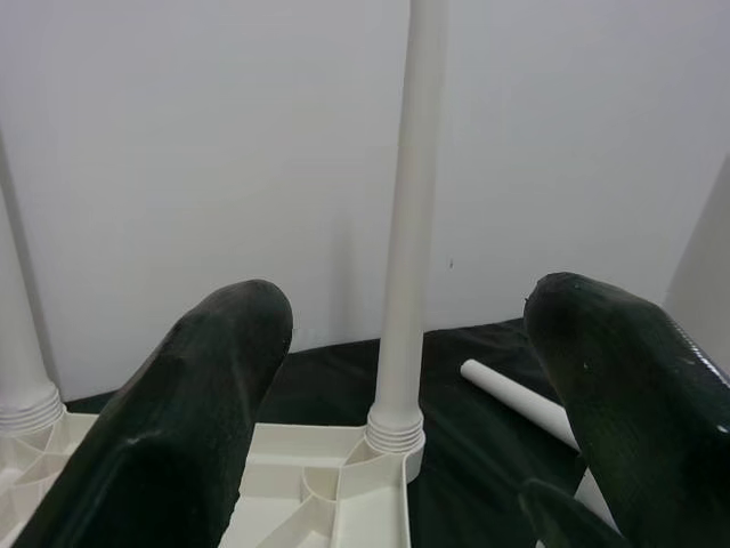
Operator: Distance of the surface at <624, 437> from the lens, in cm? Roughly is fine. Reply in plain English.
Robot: Measured from the camera, the surface at <624, 437> is 7 cm away.
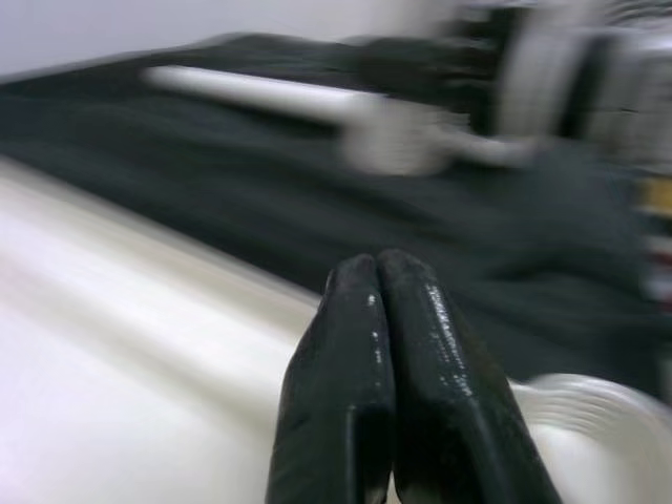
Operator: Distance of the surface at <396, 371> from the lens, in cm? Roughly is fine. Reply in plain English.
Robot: Measured from the camera, the surface at <396, 371> is 6 cm away.
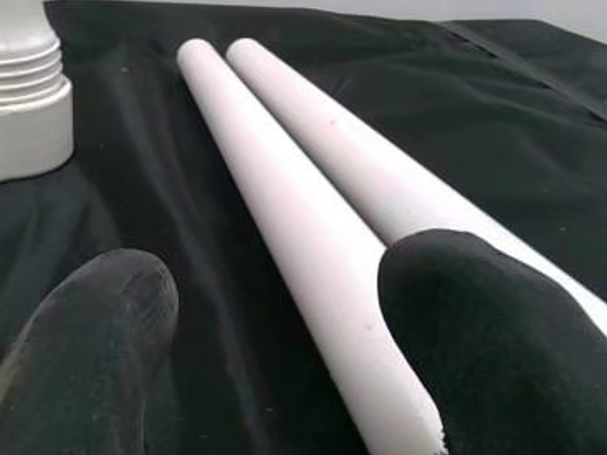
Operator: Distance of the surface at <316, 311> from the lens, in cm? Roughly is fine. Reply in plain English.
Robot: Measured from the camera, the surface at <316, 311> is 17 cm away.
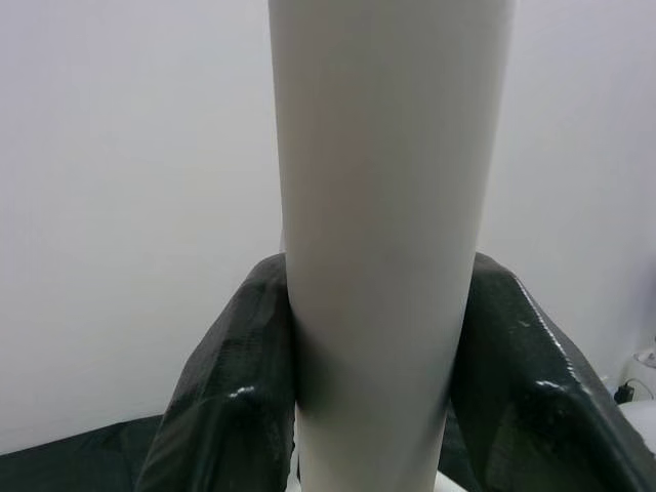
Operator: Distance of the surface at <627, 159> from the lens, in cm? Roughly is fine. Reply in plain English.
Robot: Measured from the camera, the surface at <627, 159> is 81 cm away.
